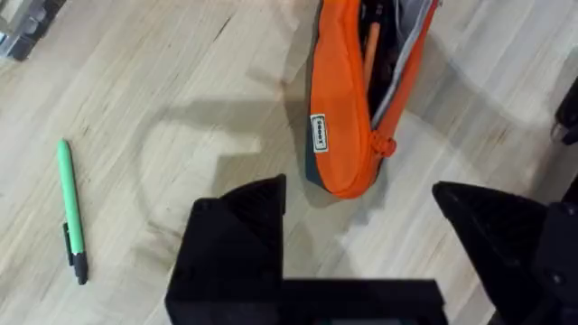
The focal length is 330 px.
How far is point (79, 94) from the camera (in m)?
0.330
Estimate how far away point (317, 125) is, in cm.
32.7
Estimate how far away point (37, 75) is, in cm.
32.5
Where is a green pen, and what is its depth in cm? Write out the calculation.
Position in the image: (69, 209)
Endpoints: (60, 139), (81, 285)
Apparent span = √((81 − 60)² + (285 − 139)²) = 148 px
Physical span ≈ 14.6 cm
Distance from the camera = focal length × physical span ÷ apparent span = 330 × 14.6 ÷ 148 = 32.6 cm
